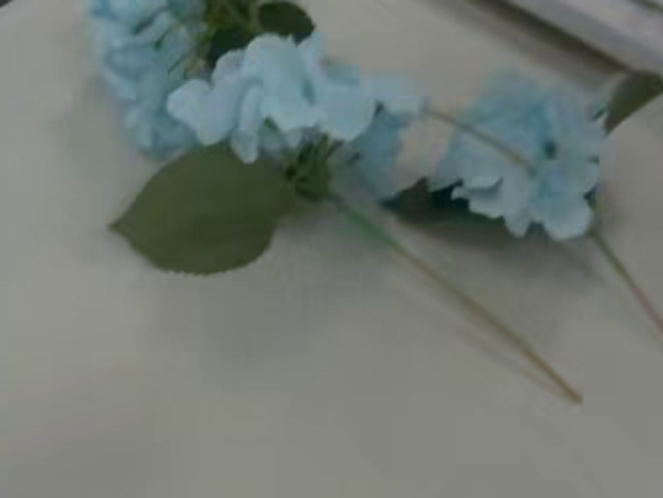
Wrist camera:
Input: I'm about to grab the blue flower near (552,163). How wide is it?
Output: Somewhere near 9.3cm.
